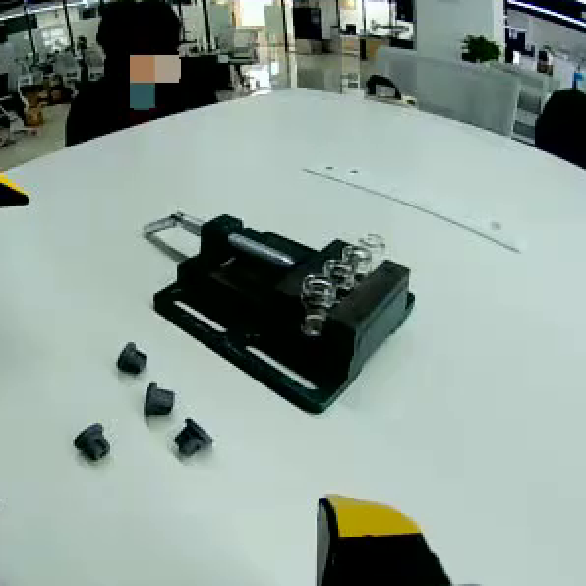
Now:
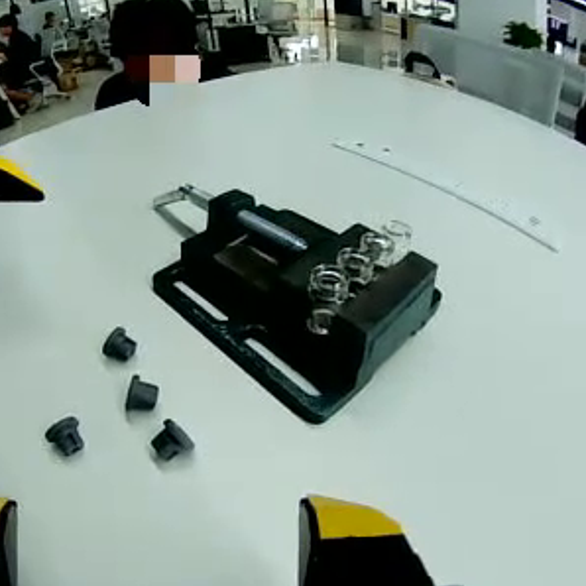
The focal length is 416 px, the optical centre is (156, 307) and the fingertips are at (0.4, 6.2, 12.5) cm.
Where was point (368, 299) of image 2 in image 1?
[352, 303]
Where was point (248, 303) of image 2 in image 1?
[244, 315]
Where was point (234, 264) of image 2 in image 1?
[229, 280]
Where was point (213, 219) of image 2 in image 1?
[205, 242]
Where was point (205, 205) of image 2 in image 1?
[197, 230]
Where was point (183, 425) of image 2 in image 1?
[200, 423]
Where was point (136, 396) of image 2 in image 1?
[154, 401]
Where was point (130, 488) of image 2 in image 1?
[154, 485]
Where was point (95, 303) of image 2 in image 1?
[101, 324]
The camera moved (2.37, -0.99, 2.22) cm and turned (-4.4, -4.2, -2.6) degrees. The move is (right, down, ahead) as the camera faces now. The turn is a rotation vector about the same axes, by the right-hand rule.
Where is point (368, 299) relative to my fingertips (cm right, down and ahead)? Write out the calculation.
In image 1: (352, 303)
Lens distortion: large, but it has little effect on this depth
With the camera's turn undone = (352, 303) rotated by (4.4, 4.2, 2.6) degrees = (392, 280)
Parallax in x = 392 - 368 = 24 px
Pixels from centre = 392 - 156 = 236 px
Depth = (focal length · move right - pixels from centre · move ahead) / parallax = (416 · 2.37 - 236 · 2.22) / 24 = (985.92 - 523.92) / 24 = 462 / 24 = 19.2 cm
Right of the camera ≈ 10.8 cm
Down from the camera ≈ -0.4 cm
Offset = (right, down, depth) - fingertips = (10.8, -0.4, 19.2) - (0.4, 6.2, 12.5) = (10.4, -6.6, 6.7) cm
Between the fingers? no
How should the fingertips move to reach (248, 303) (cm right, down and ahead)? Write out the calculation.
In image 1: (244, 315)
Lens distortion: small
With the camera's turn undone = (244, 315) rotated by (4.4, 4.2, 2.6) degrees = (277, 288)
Parallax in x = 277 - 248 = 29 px
Pixels from centre = 277 - 156 = 121 px
Depth = (focal length · move right - pixels from centre · move ahead) / parallax = (416 · 2.37 - 121 · 2.22) / 29 = (985.92 - 268.62) / 29 = 717.3 / 29 = 24.7 cm
Right of the camera = (x - centre x) · depth / focal length = (248 - 156) · 24.7 / 416 = 5.5 cm
Down from the camera = (y - centre y) · depth / focal length = (303 - 307) · 24.7 / 416 = -0.2 cm
Offset = (right, down, depth) - fingertips = (5.5, -0.2, 24.7) - (0.4, 6.2, 12.5) = (5.1, -6.4, 12.2) cm
Between the fingers? no
